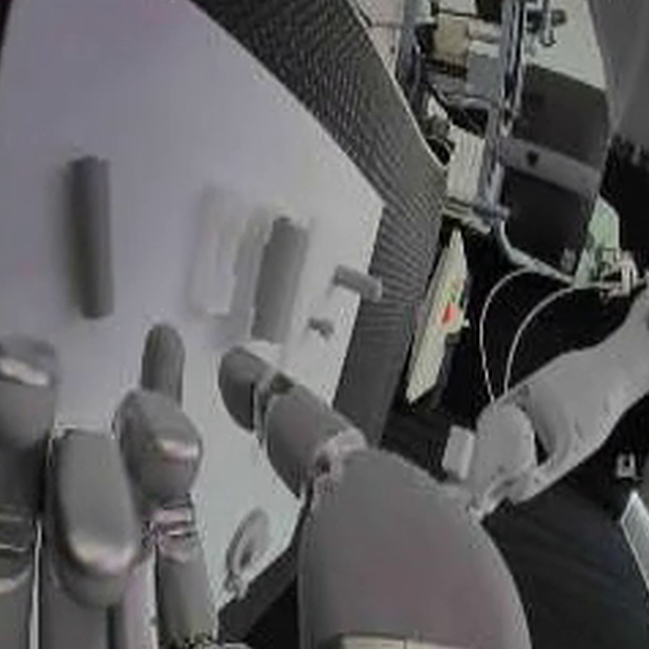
[request] Depth reading at the rod seen at (88, 235)? Report lengths in mm. Roughly is fine.
[reply] 115
[request] distance from camera to the point at (508, 445)? Report lengths in mm. Roughly is fine.
[reply] 425
[request] Depth of the point at (254, 107) from the viewer? Report lengths in mm. Roughly is fine.
[reply] 202
